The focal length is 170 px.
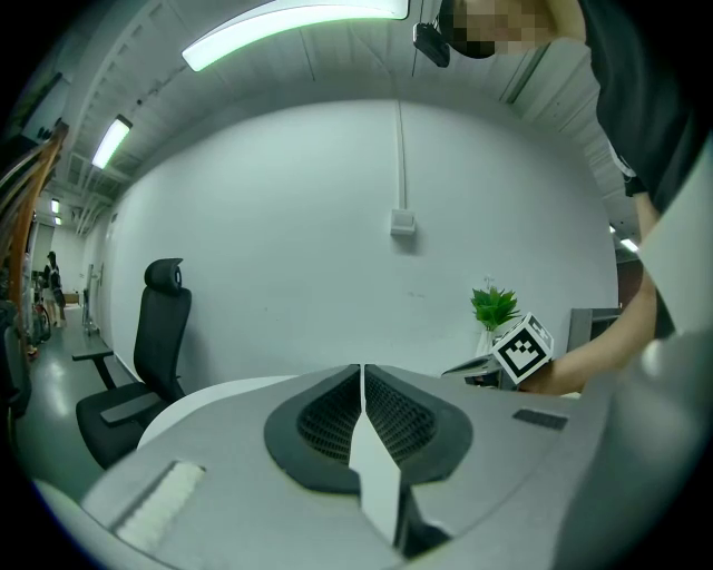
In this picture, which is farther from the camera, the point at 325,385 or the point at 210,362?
the point at 210,362

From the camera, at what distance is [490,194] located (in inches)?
23.81

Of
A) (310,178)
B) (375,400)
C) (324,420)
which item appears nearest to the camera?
(324,420)

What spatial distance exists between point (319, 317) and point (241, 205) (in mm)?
682

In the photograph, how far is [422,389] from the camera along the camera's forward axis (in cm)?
7.3

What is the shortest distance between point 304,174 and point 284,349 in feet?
2.541

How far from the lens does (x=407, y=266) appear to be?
611mm

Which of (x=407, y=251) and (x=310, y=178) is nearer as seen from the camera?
(x=407, y=251)

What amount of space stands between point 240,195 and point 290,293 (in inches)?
23.62

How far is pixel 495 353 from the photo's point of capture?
196mm

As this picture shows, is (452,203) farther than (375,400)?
Yes

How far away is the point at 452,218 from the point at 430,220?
0.331ft

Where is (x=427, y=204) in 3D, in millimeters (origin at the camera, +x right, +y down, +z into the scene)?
(279, -328, 622)

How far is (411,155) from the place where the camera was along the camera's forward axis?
2.103 ft

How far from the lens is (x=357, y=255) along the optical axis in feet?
2.059

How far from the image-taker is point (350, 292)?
2.033ft

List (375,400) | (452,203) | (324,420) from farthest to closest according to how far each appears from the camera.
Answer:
(452,203), (375,400), (324,420)

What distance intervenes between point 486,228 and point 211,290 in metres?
1.301

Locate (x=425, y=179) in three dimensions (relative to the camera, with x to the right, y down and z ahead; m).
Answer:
(0.285, -0.452, 0.629)

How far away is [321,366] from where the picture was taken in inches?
23.83

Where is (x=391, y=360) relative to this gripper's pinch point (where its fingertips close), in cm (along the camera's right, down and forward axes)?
(11.4, 23.1, 47.9)

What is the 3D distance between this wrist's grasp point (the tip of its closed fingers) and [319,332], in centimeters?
54.8

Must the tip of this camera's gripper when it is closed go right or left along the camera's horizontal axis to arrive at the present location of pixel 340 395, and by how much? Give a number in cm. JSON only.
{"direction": "left", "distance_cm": 1.8}

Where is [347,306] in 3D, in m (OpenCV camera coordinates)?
(-0.044, 0.084, 0.616)

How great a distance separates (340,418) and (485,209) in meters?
0.871

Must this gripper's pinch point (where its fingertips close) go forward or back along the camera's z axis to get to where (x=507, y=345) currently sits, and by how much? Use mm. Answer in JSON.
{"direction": "forward", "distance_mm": 76}

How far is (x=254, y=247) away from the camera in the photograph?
2.181 feet
